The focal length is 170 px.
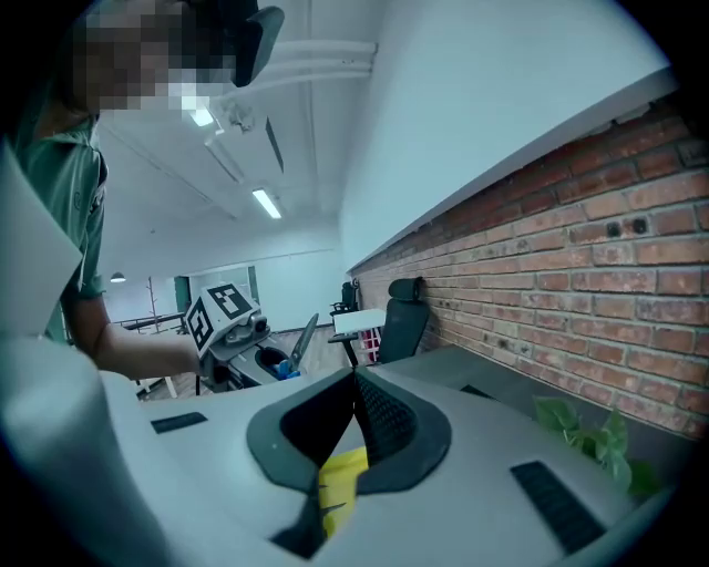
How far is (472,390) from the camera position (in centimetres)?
33.2

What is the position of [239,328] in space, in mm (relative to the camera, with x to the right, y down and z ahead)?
(-154, 58, 189)

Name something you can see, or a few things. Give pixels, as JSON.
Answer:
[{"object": "scissors", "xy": [300, 347]}]

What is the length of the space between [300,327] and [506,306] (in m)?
4.21

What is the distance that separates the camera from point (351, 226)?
94.90 inches

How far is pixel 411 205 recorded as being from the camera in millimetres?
773

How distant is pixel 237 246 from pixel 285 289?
1.72 meters

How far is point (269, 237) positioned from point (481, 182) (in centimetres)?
444.3

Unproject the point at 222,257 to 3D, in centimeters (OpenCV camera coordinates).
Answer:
(-353.6, -70.0, 366.2)

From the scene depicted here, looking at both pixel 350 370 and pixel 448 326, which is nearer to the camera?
pixel 350 370

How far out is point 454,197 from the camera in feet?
1.72

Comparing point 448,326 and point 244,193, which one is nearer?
point 448,326

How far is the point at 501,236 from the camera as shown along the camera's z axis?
0.46 m

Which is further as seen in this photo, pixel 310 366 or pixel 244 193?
pixel 244 193

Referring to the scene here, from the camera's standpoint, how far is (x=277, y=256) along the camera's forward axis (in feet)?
12.94

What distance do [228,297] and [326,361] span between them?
2405 mm

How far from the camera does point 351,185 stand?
2.02 meters

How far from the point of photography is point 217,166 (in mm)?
1866
